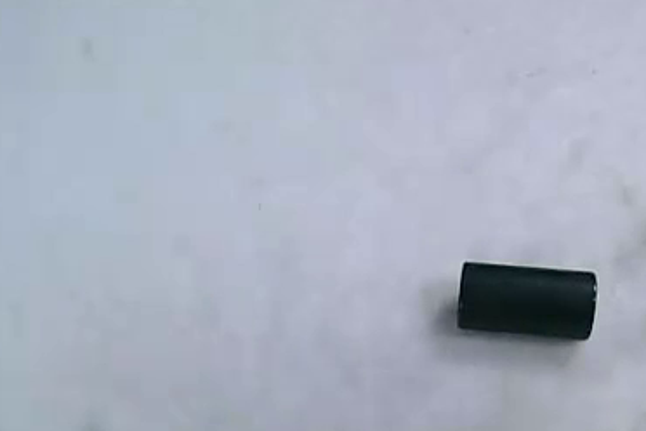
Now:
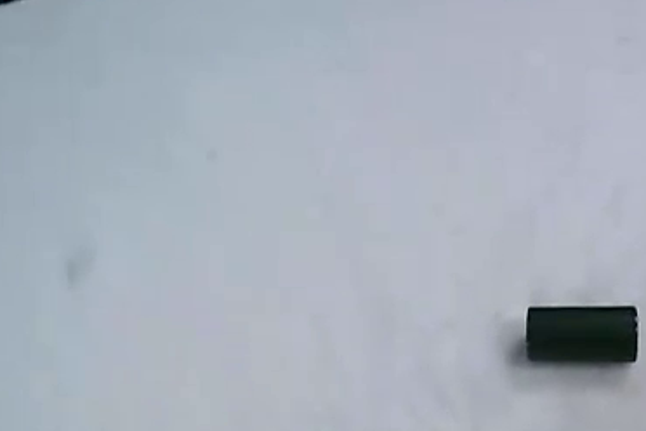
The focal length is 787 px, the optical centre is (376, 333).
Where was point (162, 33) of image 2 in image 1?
out of view
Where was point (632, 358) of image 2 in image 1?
[585, 336]
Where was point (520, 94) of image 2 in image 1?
[476, 12]
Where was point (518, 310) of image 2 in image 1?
[448, 268]
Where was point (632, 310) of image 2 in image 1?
[591, 277]
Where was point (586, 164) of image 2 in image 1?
[546, 101]
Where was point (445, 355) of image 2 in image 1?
[359, 312]
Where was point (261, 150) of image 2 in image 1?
[155, 42]
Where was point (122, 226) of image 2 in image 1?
out of view
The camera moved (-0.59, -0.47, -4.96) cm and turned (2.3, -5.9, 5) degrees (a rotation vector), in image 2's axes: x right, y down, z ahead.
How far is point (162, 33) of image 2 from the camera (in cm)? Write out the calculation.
Same point in image 1: out of view, so can't triangulate
Depth by eye ≈ 35.3 cm
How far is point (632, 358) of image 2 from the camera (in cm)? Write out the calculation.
Same point in image 1: (585, 336)
Lens distortion: small
Corrected for the turn = (585, 336) rotated by (-2.3, 5.9, -5) degrees = (675, 346)
Disparity in x = 675 - 632 = 43 px
Pixels from centre = 675 - 376 = 299 px
Depth = (focal length × move right - pixels from centre × move ahead) / disparity = (787 × (-0.59) - 299 × (-4.96)) / 43 = (-464.33 - (-1483.04)) / 43 = 1018.71 / 43 = 23.7 cm
